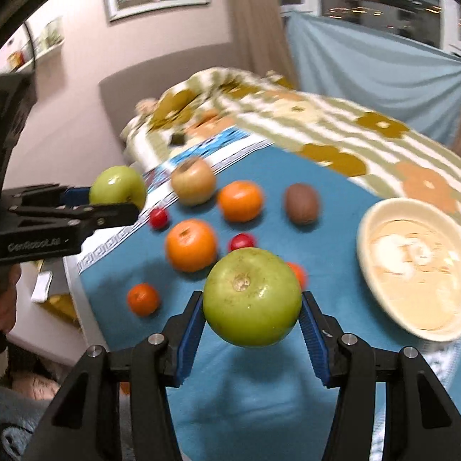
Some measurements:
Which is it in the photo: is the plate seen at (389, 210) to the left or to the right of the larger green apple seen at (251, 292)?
right
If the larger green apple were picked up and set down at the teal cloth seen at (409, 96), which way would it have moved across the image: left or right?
right
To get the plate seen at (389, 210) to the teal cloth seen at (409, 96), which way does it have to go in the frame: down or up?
up
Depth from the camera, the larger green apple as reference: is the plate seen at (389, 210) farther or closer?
farther
